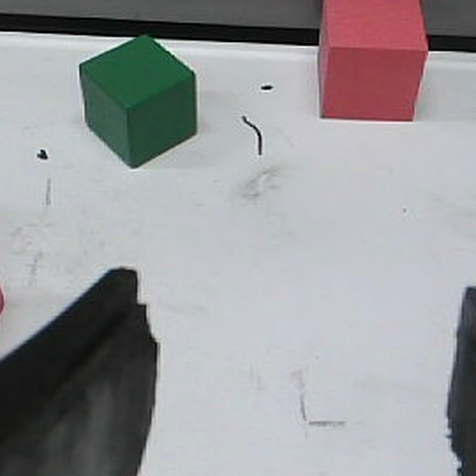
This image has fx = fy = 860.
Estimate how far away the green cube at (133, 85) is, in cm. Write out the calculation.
Actual span ≈ 6.5 cm
Edges: (115, 48), (166, 149)
Apparent span = sqrt((166 - 115)^2 + (149 - 48)^2) = 113 px
Depth = focal length * actual span / apparent span = 860 * 6.5 / 113 = 49.5 cm
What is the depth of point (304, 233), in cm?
48.0
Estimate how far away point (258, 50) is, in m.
0.587
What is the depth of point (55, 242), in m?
0.461
